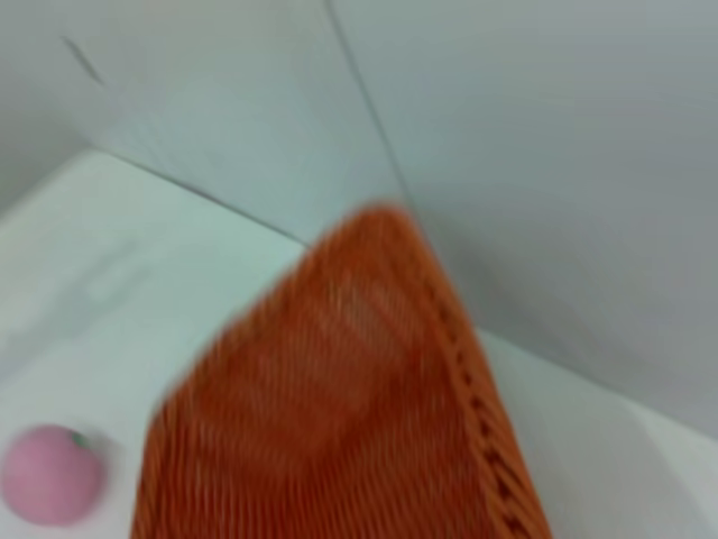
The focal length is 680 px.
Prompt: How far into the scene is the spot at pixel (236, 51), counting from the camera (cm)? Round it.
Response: Relative to the camera, the spot at pixel (236, 51) sits at a depth of 41 cm.

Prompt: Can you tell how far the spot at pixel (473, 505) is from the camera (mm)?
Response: The spot at pixel (473, 505) sits 361 mm from the camera.

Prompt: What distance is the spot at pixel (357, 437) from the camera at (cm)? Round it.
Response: Relative to the camera, the spot at pixel (357, 437) sits at a depth of 42 cm.

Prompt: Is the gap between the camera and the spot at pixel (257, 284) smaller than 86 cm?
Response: yes

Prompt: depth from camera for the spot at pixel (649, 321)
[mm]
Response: Seen from the camera, the spot at pixel (649, 321) lies at a depth of 316 mm.

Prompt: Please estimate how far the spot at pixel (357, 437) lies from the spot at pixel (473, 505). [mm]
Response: The Euclidean distance from the spot at pixel (357, 437) to the spot at pixel (473, 505) measures 89 mm.

